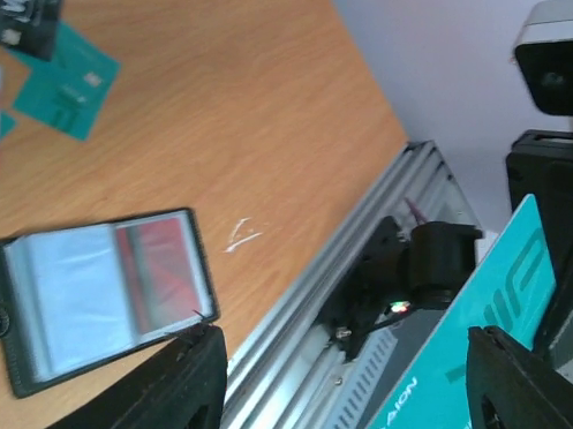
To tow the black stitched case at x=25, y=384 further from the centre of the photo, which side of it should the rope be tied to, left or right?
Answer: left
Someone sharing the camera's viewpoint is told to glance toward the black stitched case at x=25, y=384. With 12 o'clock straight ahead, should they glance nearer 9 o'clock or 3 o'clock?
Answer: 9 o'clock
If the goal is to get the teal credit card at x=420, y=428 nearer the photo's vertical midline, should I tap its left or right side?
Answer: right
